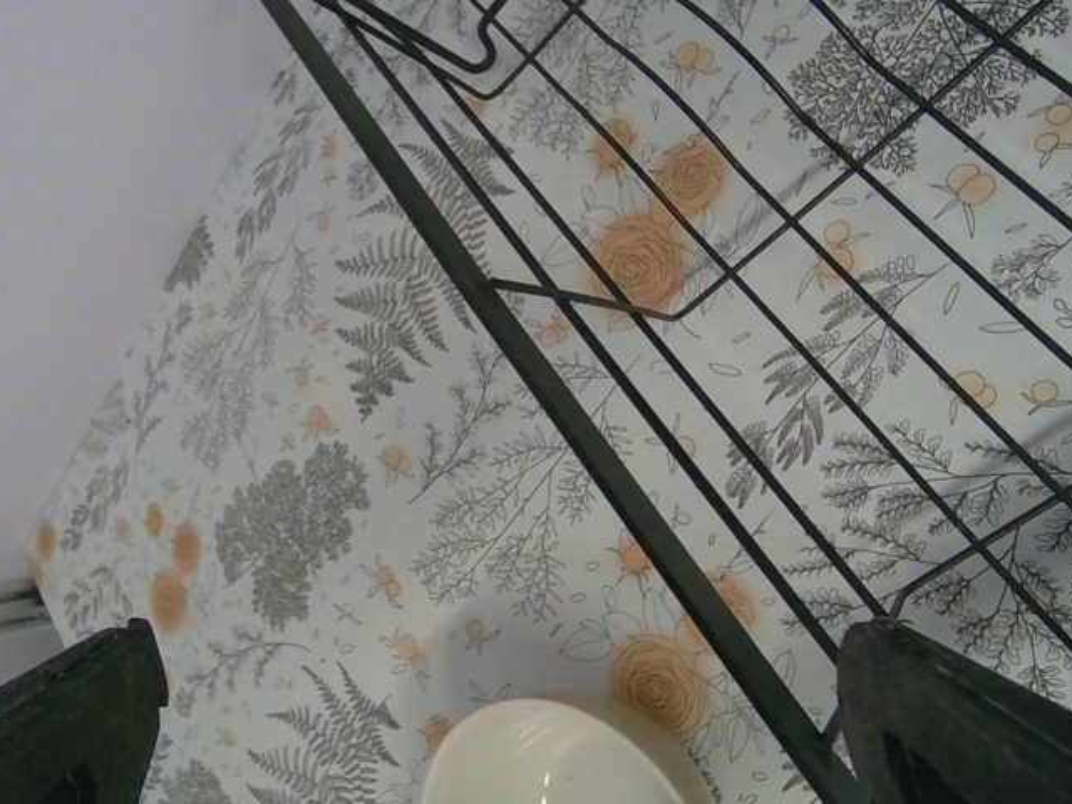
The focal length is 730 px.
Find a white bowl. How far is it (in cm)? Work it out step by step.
Pixel: (540, 749)
Edge pixels: (438, 751), (684, 751)
Span in the image = 684 − 438 = 246 px
Physical span ≈ 9.1 cm
Distance from the camera = focal length × physical span / span in the image = 730 × 9.1 / 246 = 27.0 cm
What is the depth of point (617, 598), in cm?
30.4
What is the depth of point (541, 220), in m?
0.331
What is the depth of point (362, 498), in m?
0.382
